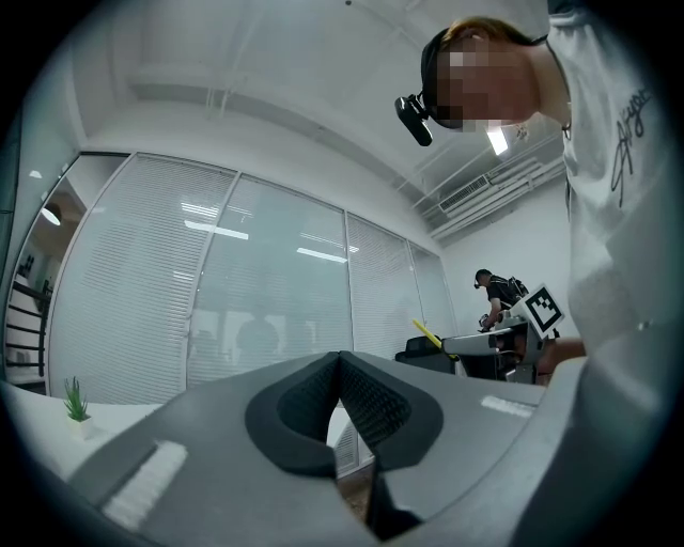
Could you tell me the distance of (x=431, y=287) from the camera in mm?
2182

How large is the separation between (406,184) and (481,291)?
2.247 m

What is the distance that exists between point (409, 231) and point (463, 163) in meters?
1.550

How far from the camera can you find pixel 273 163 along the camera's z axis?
1.317m

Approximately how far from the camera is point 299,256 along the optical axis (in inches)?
46.69

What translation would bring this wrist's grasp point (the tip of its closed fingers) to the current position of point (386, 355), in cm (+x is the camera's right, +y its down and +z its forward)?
(38.1, 68.7, 120.1)

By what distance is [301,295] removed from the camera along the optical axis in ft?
3.589

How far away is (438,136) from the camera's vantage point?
1.675 meters

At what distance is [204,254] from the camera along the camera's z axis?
0.803 m

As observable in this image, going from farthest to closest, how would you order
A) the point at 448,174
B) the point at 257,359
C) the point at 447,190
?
the point at 447,190, the point at 448,174, the point at 257,359

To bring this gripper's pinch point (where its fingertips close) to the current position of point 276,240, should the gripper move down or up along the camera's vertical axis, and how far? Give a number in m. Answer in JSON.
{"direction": "up", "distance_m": 0.282}

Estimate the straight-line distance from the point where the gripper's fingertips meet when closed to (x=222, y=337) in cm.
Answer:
97.2

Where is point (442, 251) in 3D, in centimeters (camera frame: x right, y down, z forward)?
(201.9, -41.2, 292.4)

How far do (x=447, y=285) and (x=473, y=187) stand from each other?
170.5cm

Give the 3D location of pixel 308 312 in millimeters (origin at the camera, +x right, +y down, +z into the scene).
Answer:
(-235, 280, 1077)

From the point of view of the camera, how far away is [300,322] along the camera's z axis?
1.025 metres

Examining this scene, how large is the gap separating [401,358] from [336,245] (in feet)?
3.865

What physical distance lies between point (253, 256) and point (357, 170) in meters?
2.001

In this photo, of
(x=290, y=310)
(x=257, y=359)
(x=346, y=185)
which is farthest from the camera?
(x=346, y=185)

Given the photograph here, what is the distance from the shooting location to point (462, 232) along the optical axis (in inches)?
106.00

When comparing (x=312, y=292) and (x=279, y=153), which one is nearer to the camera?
(x=312, y=292)

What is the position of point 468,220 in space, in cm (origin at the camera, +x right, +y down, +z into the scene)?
(214.3, -87.6, 226.4)

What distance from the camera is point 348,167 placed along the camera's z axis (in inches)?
80.84

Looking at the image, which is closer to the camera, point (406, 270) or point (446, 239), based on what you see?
point (406, 270)

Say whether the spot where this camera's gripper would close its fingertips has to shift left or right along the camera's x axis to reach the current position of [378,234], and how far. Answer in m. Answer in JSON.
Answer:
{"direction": "right", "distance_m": 0.424}

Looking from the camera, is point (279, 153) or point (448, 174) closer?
point (279, 153)

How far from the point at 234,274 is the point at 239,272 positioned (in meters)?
0.034
